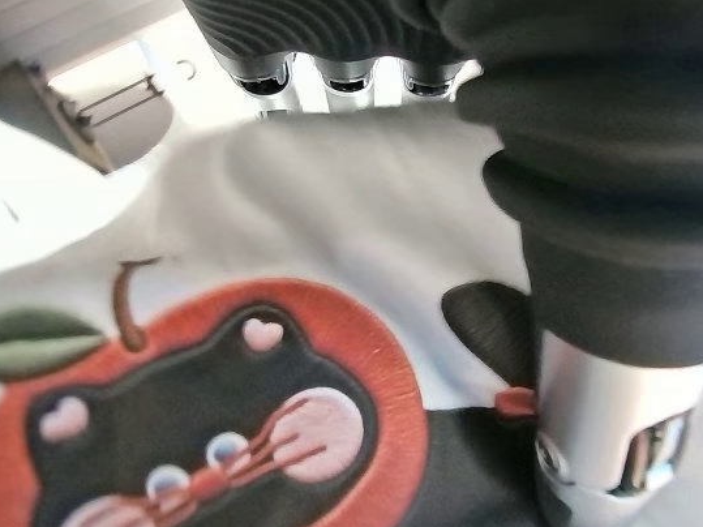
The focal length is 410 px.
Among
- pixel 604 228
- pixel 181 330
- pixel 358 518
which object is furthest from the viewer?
pixel 181 330

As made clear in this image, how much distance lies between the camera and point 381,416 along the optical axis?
84mm

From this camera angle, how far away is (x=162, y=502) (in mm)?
83

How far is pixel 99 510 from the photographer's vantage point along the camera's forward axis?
3.21 inches

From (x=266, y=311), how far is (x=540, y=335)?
0.193 feet

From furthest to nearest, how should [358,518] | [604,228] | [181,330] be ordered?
1. [181,330]
2. [358,518]
3. [604,228]

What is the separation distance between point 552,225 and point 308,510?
70 millimetres

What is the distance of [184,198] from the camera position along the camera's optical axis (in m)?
0.108

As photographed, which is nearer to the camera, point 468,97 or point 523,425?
point 468,97

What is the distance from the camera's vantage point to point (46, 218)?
0.117m

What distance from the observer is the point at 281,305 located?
0.309 feet

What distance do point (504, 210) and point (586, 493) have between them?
2.00 inches

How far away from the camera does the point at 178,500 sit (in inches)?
3.26

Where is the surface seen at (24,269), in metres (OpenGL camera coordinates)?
(-0.083, -0.002, -0.110)

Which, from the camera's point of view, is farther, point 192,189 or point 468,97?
point 192,189

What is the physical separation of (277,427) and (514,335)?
53 mm

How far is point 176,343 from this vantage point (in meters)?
0.096

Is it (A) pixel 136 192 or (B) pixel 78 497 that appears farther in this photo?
(A) pixel 136 192

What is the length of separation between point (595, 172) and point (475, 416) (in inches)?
2.19

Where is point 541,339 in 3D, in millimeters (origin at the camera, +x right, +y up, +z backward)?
(31, -12, -63)

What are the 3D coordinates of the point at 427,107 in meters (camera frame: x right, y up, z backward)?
(0.020, 0.040, -0.103)

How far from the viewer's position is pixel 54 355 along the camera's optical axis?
0.332 feet

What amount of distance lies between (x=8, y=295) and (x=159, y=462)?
2.40 inches
